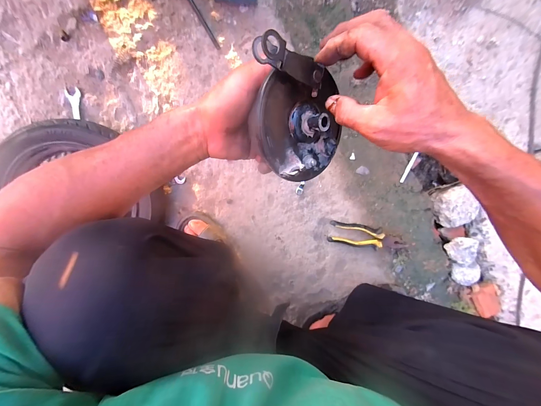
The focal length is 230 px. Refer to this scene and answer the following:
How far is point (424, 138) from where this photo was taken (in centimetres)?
19.8

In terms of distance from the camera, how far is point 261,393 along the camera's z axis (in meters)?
0.20

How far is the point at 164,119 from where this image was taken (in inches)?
9.24

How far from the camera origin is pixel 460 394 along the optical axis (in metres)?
0.25

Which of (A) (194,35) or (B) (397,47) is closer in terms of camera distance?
(B) (397,47)

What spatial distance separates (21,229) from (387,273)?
2.251 ft

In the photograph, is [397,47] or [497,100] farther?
[497,100]

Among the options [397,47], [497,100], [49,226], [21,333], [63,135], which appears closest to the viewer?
[21,333]

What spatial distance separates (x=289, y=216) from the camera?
22.78 inches

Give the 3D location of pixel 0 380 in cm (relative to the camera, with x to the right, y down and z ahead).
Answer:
(-15.6, 10.2, 13.2)

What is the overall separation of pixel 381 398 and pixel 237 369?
0.489ft

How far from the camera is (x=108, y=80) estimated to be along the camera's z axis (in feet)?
1.76

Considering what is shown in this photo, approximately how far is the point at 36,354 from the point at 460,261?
2.506 ft

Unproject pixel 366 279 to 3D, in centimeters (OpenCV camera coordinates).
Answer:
(25.6, 20.3, 60.6)

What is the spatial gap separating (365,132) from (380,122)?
0.01 metres

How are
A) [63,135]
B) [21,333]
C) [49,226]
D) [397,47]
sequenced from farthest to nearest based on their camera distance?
[63,135]
[49,226]
[397,47]
[21,333]

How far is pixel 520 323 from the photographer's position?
0.60 meters

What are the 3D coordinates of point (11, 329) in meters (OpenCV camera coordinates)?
(-0.163, 0.080, 0.144)

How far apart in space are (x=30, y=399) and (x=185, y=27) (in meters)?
0.65

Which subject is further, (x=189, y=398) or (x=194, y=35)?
(x=194, y=35)

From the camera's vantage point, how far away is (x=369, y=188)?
1.880 feet

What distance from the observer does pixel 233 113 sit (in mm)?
229

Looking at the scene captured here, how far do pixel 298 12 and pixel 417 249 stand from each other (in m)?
0.64
